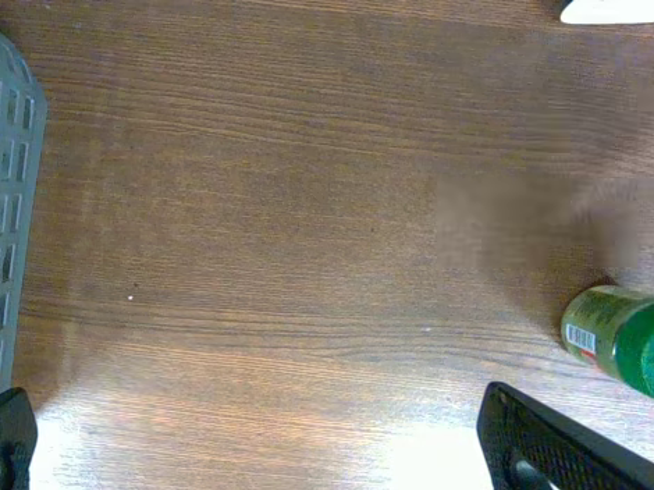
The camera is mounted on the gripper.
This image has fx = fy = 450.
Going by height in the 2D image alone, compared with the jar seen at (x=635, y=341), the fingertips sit lower.
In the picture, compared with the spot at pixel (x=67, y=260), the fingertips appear lower.
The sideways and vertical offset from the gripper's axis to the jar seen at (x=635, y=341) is 23.8 cm to the right and 10.4 cm down.
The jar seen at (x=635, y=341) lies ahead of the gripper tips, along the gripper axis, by 16.0 cm.
